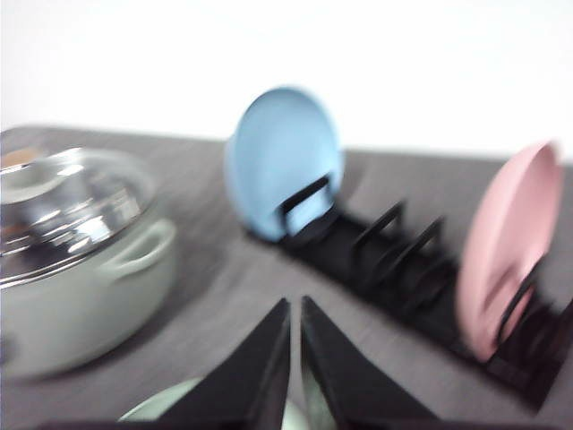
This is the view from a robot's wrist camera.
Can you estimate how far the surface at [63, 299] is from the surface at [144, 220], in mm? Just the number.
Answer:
101
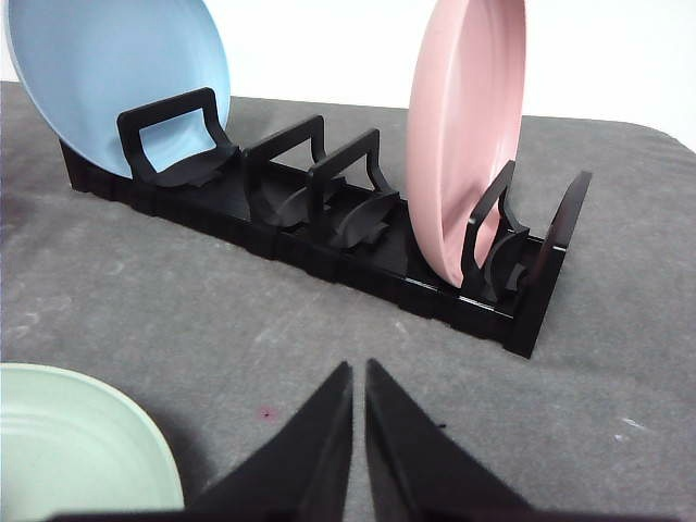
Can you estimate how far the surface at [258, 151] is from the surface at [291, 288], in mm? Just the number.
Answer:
100
